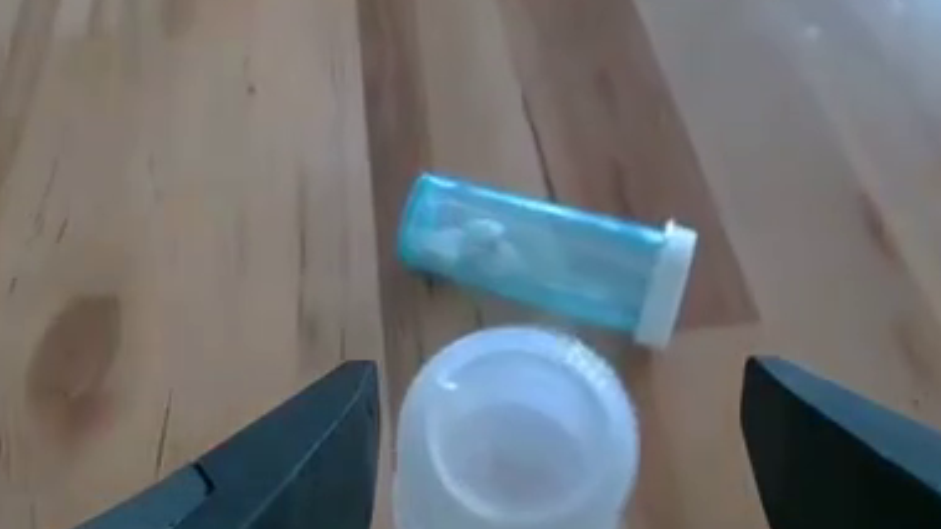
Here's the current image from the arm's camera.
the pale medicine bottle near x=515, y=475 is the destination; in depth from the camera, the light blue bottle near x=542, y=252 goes closer
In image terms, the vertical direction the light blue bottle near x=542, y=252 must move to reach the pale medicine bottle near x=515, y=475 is down.
